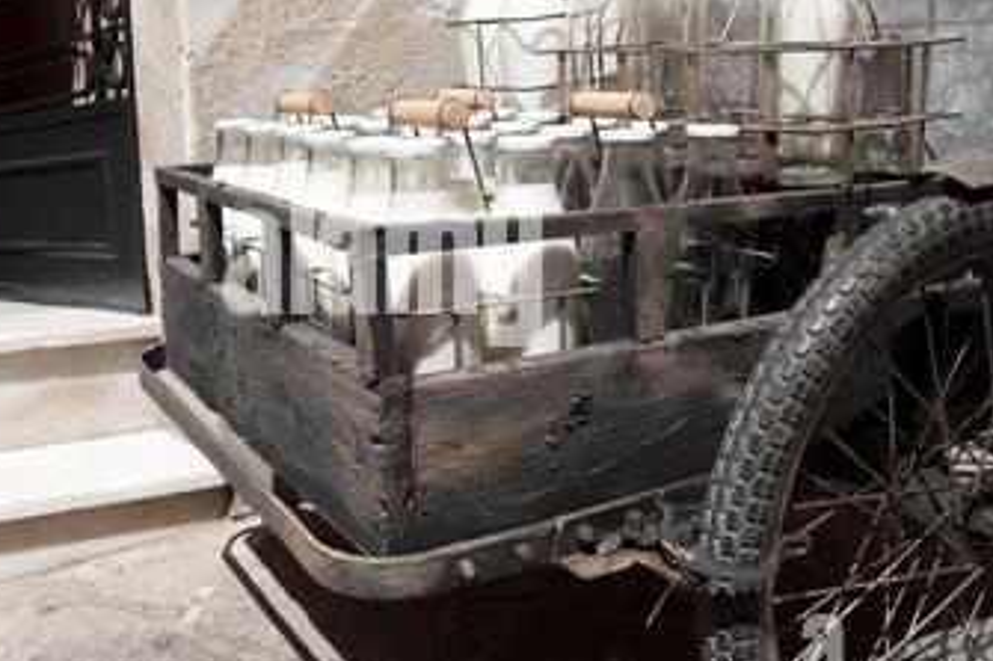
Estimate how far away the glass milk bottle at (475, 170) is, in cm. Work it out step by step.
Edge pixels: (473, 128), (478, 214)
Physical size: about 10.5 cm
Size in pixels = sqrt((478 - 473)^2 + (214 - 128)^2) = 86 px
Focal length: about 1270 px
Depth = focal length * physical size / size in pixels = 1270 * 10.5 / 86 = 155.1 cm
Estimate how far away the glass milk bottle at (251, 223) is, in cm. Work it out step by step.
Edge pixels: (261, 121), (242, 286)
Physical size: about 24.2 cm
Size in pixels = sqrt((261 - 242)^2 + (286 - 121)^2) = 166 px
Depth = focal length * physical size / size in pixels = 1270 * 24.2 / 166 = 185.1 cm
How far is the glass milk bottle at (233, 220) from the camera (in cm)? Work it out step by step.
Edge pixels: (232, 118), (241, 287)
Physical size: about 25.6 cm
Size in pixels = sqrt((241 - 232)^2 + (287 - 118)^2) = 169 px
Depth = focal length * physical size / size in pixels = 1270 * 25.6 / 169 = 192.4 cm
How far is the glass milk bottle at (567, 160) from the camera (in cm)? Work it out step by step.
Edge pixels: (565, 120), (586, 208)
Physical size: about 11.2 cm
Size in pixels = sqrt((586 - 565)^2 + (208 - 120)^2) = 90 px
Depth = focal length * physical size / size in pixels = 1270 * 11.2 / 90 = 158.0 cm
